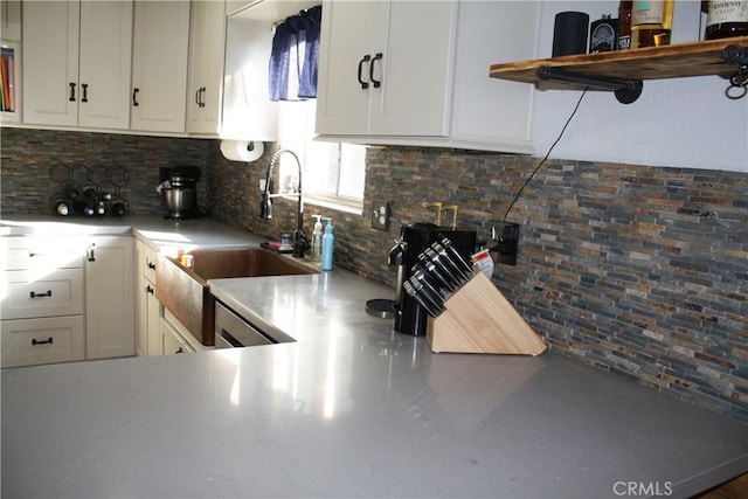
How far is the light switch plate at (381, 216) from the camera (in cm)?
258.8
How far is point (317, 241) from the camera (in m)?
2.910
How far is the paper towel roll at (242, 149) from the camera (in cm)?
366.6
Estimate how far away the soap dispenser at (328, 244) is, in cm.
274.8
